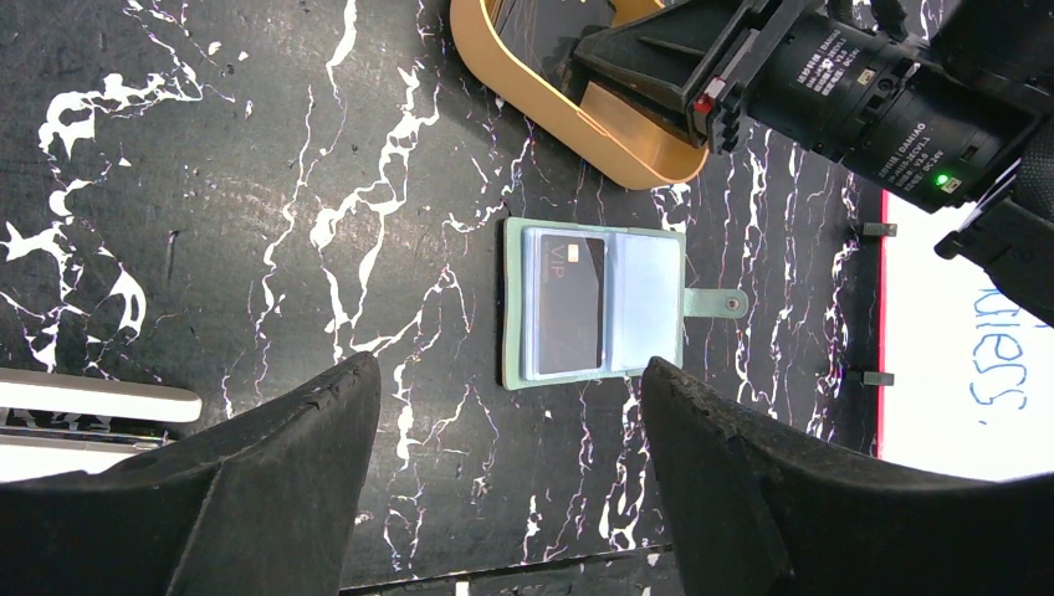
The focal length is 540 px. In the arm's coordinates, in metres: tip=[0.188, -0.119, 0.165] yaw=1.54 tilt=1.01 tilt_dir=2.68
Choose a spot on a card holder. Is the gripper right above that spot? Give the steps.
Card holder: pixel (589, 304)
Spot straight below the gripper: (346, 335)
Error right in the image ≈ 0.153 m
Error up in the image ≈ 0.016 m
Image right, in the arm's axes = (cos(yaw), sin(yaw)) = (cos(1.54), sin(1.54)) = (0.031, 1.000)
Image up, in the arm's axes = (-sin(yaw), cos(yaw)) = (-1.000, 0.031)
Move = error right · image right + error up · image up = 0.153 · (0.031, 1.000) + 0.016 · (-1.000, 0.031) = (-0.011, 0.153) m
Goal = tip + move = (0.188, -0.119) + (-0.011, 0.153) = (0.177, 0.034) m
Length of the move = √((-0.011)² + 0.153²) = 0.153 m
Lined up (within 0.02 m)? 0.153 ≥ 0.02, so no
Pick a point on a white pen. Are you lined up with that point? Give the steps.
White pen: pixel (87, 402)
Spot straight below the gripper: (346, 335)
Error right in the image ≈ -0.103 m
Error up in the image ≈ -0.020 m
Image right, in the arm's axes = (cos(yaw), sin(yaw)) = (cos(1.54), sin(1.54)) = (0.031, 1.000)
Image up, in the arm's axes = (-sin(yaw), cos(yaw)) = (-1.000, 0.031)
Move = error right · image right + error up · image up = -0.103 · (0.031, 1.000) + (-0.020) · (-1.000, 0.031) = (0.017, -0.104) m
Goal = tip + move = (0.188, -0.119) + (0.017, -0.104) = (0.205, -0.223) m
Length of the move = √(0.017² + (-0.104)²) = 0.105 m
Lined up (within 0.02 m)? 0.105 ≥ 0.02, so no
